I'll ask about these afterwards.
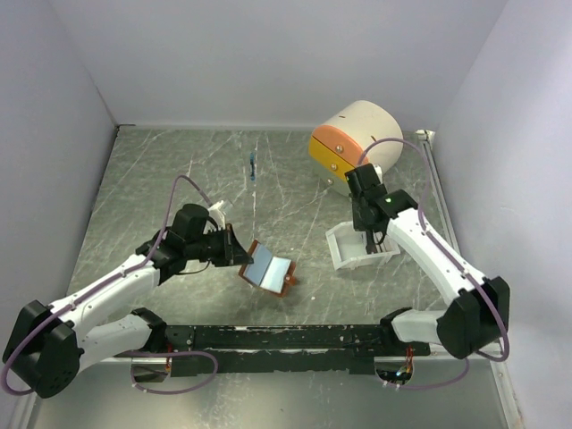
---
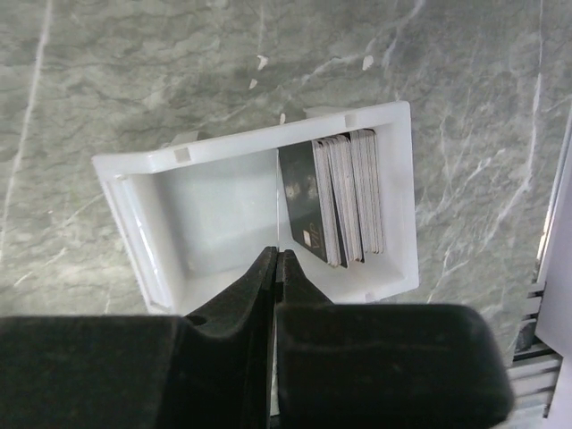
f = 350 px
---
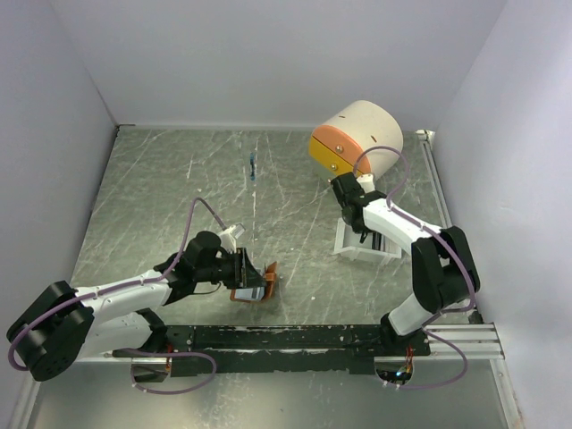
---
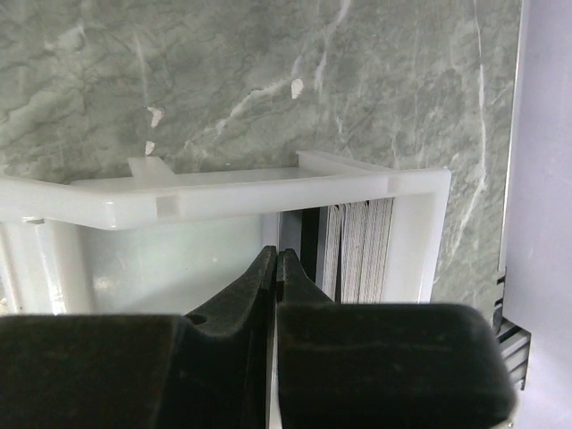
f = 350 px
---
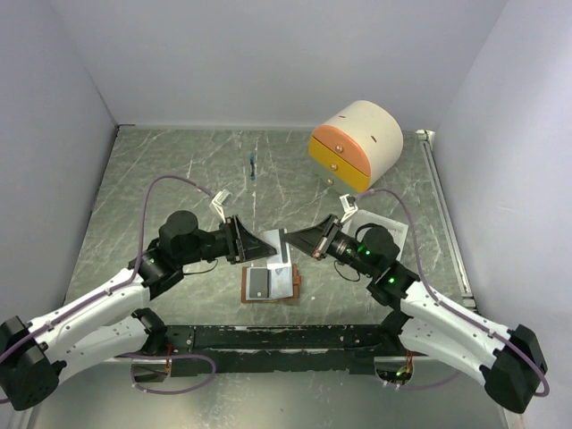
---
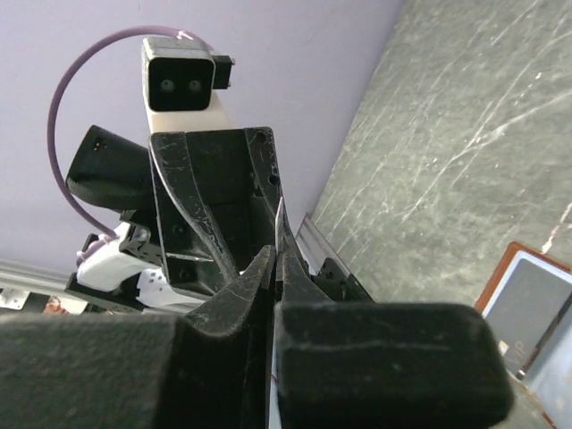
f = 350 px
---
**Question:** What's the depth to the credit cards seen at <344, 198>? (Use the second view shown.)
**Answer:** 22.4 centimeters

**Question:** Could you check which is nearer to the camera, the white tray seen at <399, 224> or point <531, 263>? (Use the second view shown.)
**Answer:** the white tray seen at <399, 224>

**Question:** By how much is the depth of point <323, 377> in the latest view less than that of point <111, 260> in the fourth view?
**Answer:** 14.7 centimeters

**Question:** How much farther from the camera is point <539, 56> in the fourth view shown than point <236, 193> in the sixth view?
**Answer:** 9.9 centimeters

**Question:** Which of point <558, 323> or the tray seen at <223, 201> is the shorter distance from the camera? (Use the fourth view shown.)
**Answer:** the tray seen at <223, 201>

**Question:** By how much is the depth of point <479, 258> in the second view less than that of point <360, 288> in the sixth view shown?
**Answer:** 19.4 centimeters

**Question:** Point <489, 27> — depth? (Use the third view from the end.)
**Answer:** 25.2 centimeters

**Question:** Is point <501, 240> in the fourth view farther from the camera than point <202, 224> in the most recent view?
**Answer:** yes

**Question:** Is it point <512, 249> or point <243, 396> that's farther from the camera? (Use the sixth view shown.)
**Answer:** point <512, 249>

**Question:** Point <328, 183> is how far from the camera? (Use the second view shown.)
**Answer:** 22.0 centimeters

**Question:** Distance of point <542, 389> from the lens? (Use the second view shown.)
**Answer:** 42.0 centimeters

